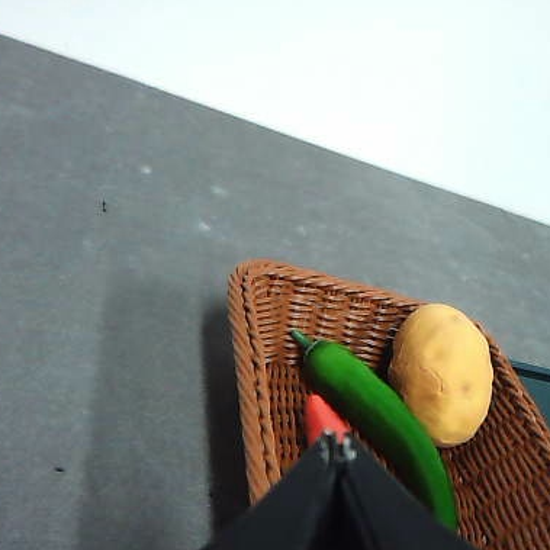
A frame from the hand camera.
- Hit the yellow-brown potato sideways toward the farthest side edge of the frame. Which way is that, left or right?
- Left
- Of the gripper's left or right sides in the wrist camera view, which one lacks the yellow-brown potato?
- Left
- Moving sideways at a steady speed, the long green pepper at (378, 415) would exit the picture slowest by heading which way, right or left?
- Left
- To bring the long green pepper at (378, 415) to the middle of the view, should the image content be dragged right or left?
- Left
